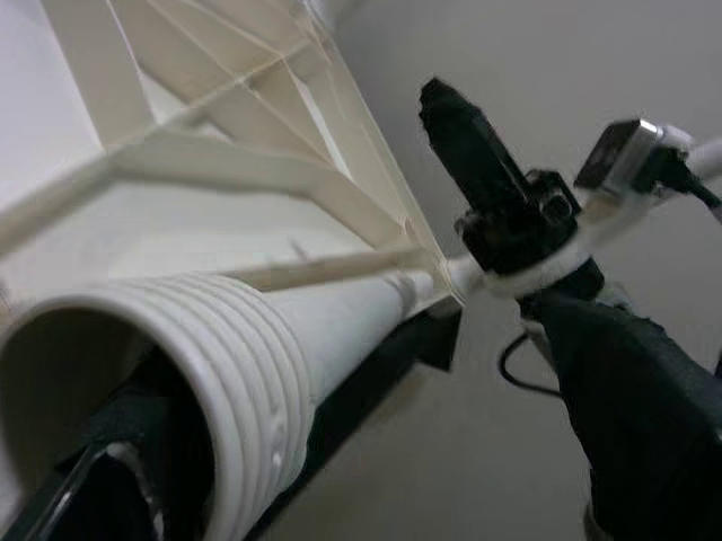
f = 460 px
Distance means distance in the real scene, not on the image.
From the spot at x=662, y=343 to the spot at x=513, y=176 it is 16.5 cm.
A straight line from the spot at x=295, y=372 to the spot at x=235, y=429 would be 1.8 cm long.
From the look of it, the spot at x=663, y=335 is 7.6 cm from the camera.
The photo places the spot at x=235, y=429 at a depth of 6.2 cm.
